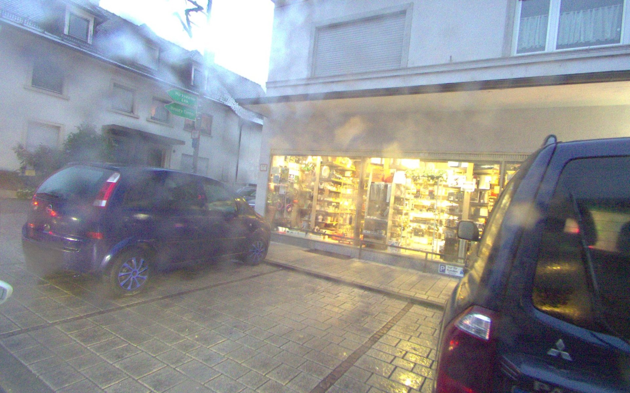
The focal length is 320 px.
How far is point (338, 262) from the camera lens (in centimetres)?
717

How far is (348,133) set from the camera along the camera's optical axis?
827cm

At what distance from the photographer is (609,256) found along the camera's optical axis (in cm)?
111

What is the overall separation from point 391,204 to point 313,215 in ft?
7.60

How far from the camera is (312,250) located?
8.46 m

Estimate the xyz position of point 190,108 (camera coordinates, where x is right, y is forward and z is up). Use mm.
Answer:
(-2848, 7292, 2109)

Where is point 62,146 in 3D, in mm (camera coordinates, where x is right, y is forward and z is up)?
(-11554, 14730, 2562)

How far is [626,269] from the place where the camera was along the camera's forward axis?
126cm

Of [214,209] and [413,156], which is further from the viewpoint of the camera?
[413,156]

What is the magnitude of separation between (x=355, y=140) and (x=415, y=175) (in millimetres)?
1725

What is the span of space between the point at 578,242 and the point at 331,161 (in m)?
8.12

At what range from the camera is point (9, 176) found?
39.3ft

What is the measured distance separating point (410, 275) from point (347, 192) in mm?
2828

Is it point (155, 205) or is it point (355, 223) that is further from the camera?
point (355, 223)

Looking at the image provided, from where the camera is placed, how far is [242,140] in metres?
21.4

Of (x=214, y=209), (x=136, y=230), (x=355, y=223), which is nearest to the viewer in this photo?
(x=136, y=230)

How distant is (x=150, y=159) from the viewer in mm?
18166

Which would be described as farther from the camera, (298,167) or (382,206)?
(298,167)

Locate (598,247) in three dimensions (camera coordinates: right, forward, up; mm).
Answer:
(997, 1143, -143)

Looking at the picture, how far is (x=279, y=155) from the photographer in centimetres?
946

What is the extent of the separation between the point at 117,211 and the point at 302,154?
18.6 ft

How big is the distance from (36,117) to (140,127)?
14.4ft

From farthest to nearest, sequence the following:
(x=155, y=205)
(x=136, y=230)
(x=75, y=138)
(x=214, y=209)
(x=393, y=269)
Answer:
(x=75, y=138) > (x=393, y=269) > (x=214, y=209) > (x=155, y=205) > (x=136, y=230)
